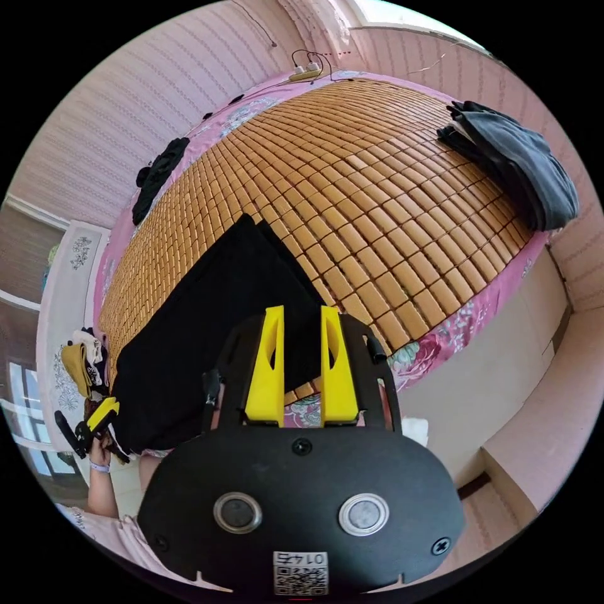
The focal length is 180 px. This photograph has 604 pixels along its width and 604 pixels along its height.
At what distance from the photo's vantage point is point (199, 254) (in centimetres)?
34.4

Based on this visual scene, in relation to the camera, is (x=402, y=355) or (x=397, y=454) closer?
(x=397, y=454)

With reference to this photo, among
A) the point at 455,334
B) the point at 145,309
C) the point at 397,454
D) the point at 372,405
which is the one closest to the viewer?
the point at 397,454

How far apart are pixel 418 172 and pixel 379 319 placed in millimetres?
266

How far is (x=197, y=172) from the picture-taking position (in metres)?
0.469

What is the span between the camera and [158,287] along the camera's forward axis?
40.9 cm

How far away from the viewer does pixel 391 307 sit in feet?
0.653

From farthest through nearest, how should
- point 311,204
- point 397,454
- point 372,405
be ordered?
point 311,204 > point 372,405 > point 397,454

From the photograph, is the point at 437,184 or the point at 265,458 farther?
the point at 437,184

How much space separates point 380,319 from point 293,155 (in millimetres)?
392

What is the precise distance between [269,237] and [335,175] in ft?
0.533

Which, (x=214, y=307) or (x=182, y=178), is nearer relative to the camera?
(x=214, y=307)

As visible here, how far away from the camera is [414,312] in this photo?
0.188 m

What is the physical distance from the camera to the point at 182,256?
383 mm

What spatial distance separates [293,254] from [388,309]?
155 mm

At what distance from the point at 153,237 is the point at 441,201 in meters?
0.839

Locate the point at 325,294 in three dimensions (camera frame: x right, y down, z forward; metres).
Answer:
(0.030, -0.019, 0.230)

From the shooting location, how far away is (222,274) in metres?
0.292

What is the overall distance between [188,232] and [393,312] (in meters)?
0.508

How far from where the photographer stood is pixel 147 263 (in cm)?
47.3

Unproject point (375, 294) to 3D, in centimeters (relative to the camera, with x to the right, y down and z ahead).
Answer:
(9.1, -1.8, 20.8)

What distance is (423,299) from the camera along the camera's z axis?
0.185m

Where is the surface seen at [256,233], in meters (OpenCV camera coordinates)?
(-0.080, -0.128, 0.282)
